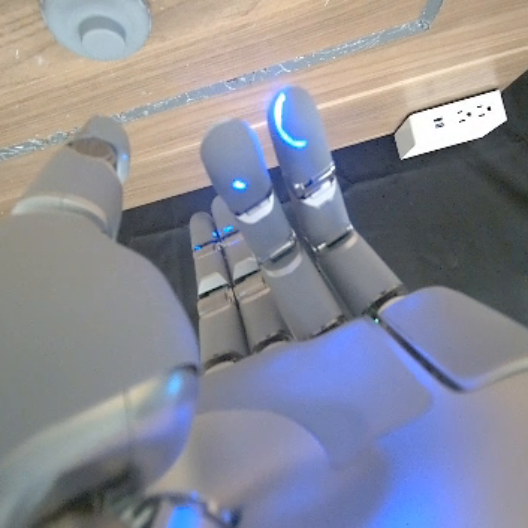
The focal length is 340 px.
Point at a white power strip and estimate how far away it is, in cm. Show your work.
Pixel: (456, 123)
Edges: (444, 104), (455, 144)
Size in the image = √((455 − 444)² + (144 − 104)²) = 41 px
Actual size ≈ 6.5 cm
Depth = focal length × actual size / size in the image = 340 × 6.5 / 41 = 53.9 cm
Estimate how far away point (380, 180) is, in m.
0.574
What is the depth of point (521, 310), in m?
0.513
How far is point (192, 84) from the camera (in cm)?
30.5
